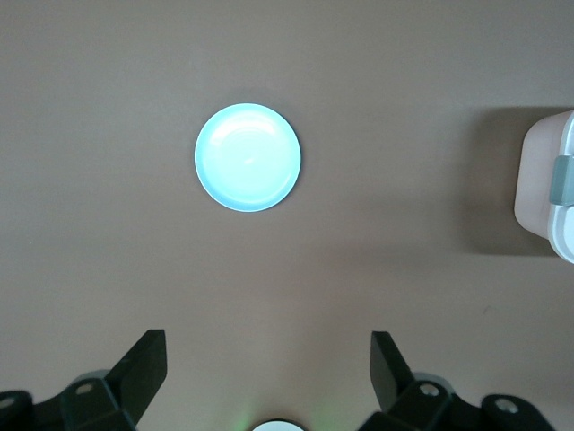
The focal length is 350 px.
Question: What depth does the camera see the surface at (111, 163) at? Reply in plain English.
Answer: The distance from the camera to the surface at (111, 163) comes out to 63.5 centimeters.

Question: Please compute the straight-line distance between the surface at (511, 87) and the light blue plate seen at (247, 157). Reply in plain English.
Answer: A string stretched from the surface at (511, 87) to the light blue plate seen at (247, 157) would measure 45.7 centimeters.

Question: Determine whether the light blue plate seen at (247, 157) is located at a distance greater than 100 centimeters from the camera.
Answer: No

Question: How far is the surface at (43, 101) from the surface at (317, 96)? Reply in plain English.
Answer: The Euclidean distance from the surface at (43, 101) to the surface at (317, 96) measures 49.1 centimeters.

Question: Can you tell how far the surface at (43, 101) is from the camera? Reply in plain English.
Answer: From where the picture was taken, the surface at (43, 101) is about 62.0 centimeters away.

Question: Checking: how far is the surface at (548, 312) from the surface at (111, 163)? Reply in plain English.
Answer: From the surface at (548, 312) to the surface at (111, 163) it is 85.3 centimeters.

